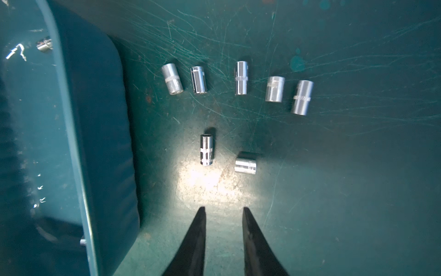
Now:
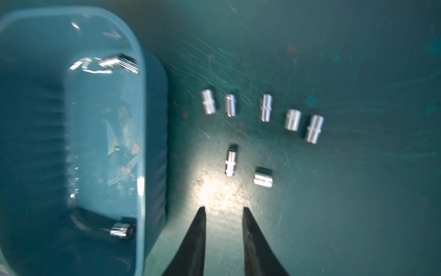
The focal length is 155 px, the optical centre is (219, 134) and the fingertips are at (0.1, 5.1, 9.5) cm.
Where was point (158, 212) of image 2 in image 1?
[126, 215]
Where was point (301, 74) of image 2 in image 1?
[281, 31]
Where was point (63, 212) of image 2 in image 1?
[28, 223]
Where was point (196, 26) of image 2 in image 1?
out of view
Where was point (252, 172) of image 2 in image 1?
[234, 158]
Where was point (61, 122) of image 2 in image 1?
[7, 123]
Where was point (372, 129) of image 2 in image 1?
[373, 90]
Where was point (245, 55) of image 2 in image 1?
[211, 15]
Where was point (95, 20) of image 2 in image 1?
out of view
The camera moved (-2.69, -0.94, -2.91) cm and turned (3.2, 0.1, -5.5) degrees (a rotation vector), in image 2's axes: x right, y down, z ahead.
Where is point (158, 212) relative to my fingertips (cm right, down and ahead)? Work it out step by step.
In image 1: (126, 215)
Lens distortion: small
Without the rotation = (126, 215) rotated by (-3.2, -0.1, 5.5) degrees = (115, 217)
Parallax in x = 115 - 158 = -43 px
Pixels from centre = 115 - 219 = -104 px
Depth = (focal length · move right - pixels from centre · move ahead) / parallax = (155 · (-2.69) - (-104) · (-2.91)) / (-43) = (-416.95 - 302.64) / (-43) = -719.59 / (-43) = 16.7 cm
Right of the camera ≈ -6.5 cm
Down from the camera ≈ 7.9 cm
From the fingertips = (right, down, depth) - fingertips = (-6.5, 7.9, 16.7) - (0.1, 5.1, 9.5) = (-6.6, 2.8, 7.2) cm
Between the fingers? no
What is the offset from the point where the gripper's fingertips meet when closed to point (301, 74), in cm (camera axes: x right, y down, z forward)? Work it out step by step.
In image 1: (281, 31)
Lens distortion: small
Without the rotation = (281, 31) rotated by (-3.2, -0.1, 5.5) degrees = (287, 49)
Parallax in y = 49 - 74 = -25 px
Pixels from centre = 49 - 134 = -85 px
Depth = (focal length · move down - pixels from centre · move ahead) / parallax = (155 · (-0.94) - (-85) · (-2.91)) / (-25) = (-145.7 - 247.35) / (-25) = -393.05 / (-25) = 15.7 cm
Right of the camera ≈ 8.3 cm
Down from the camera ≈ -5.6 cm
From the fingertips = (right, down, depth) - fingertips = (8.3, -5.6, 15.7) - (0.1, 5.1, 9.5) = (8.2, -10.7, 6.2) cm
Between the fingers? no
